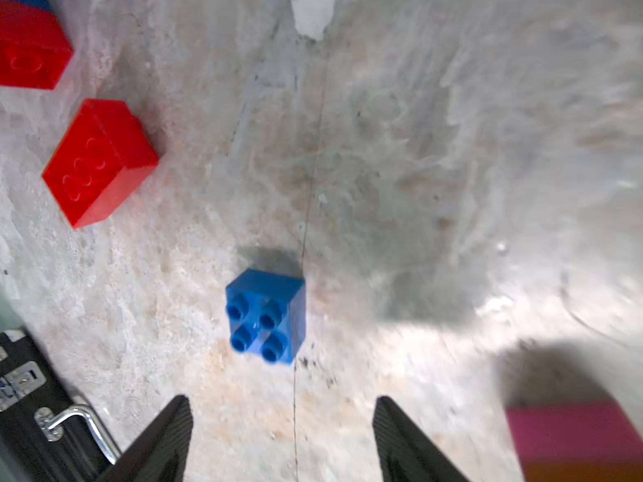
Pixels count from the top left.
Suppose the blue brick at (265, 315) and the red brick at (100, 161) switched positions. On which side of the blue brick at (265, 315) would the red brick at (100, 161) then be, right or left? right
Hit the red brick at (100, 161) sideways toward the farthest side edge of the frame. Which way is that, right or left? right
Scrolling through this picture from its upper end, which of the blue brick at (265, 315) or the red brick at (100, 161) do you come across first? the red brick
